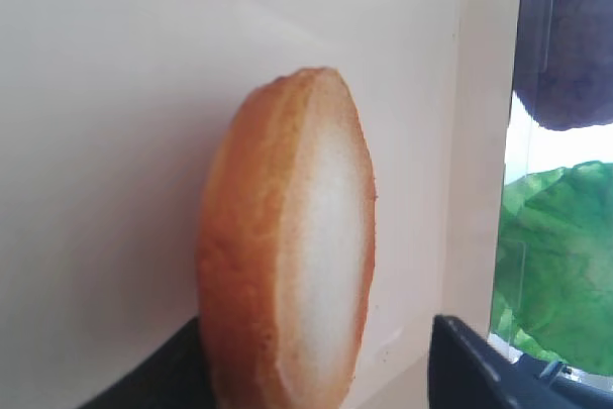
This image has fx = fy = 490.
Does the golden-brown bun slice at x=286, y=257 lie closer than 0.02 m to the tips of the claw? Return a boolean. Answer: False
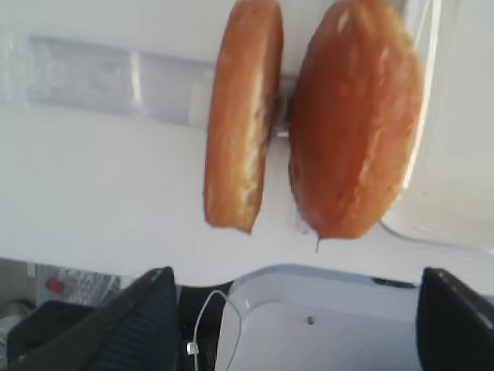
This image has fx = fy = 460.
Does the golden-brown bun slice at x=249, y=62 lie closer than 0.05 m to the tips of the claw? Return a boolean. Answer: False
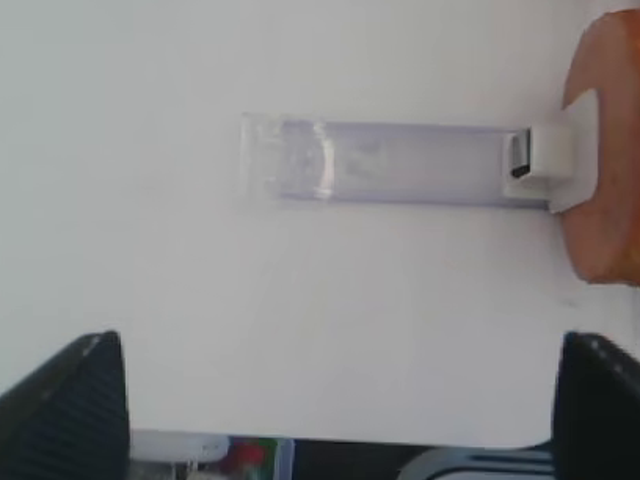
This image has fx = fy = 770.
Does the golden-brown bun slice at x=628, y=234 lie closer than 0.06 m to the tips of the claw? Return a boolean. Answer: False
